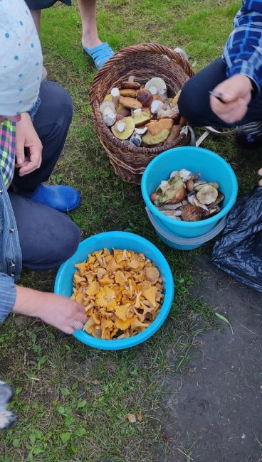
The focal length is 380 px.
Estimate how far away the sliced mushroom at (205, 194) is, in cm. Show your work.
Edge pixels: (196, 194), (218, 194)
Actual size ≈ 9.3 cm
Apparent size = 218 - 196 = 22 px
Depth = focal length * actual size / apparent size = 380 * 9.3 / 22 = 160.6 cm
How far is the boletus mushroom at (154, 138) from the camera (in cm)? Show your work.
Edge pixels: (141, 138), (169, 134)
Actual size ≈ 12.3 cm
Apparent size = sqrt((169 - 141)^2 + (138 - 134)^2) = 28 px
Depth = focal length * actual size / apparent size = 380 * 12.3 / 28 = 166.9 cm
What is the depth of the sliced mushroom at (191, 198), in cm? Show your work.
Edge pixels: (191, 191), (193, 205)
Actual size ≈ 5.8 cm
Apparent size = sqrt((193 - 191)^2 + (205 - 191)^2) = 14 px
Depth = focal length * actual size / apparent size = 380 * 5.8 / 14 = 157.4 cm
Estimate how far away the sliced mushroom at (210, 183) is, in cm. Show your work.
Edge pixels: (194, 187), (218, 184)
Actual size ≈ 10.5 cm
Apparent size = sqrt((218 - 194)^2 + (187 - 184)^2) = 24 px
Depth = focal length * actual size / apparent size = 380 * 10.5 / 24 = 166.2 cm
